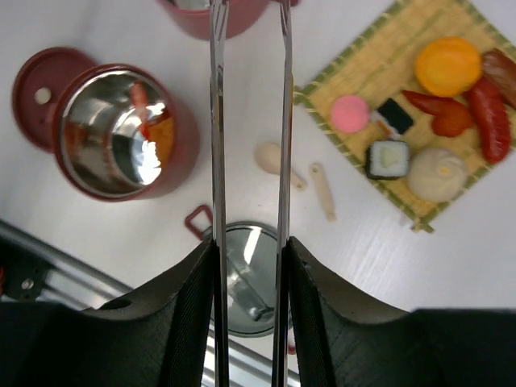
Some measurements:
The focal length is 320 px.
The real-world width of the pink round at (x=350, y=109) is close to 4.3cm.
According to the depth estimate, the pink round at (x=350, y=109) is 36.4cm from the camera.
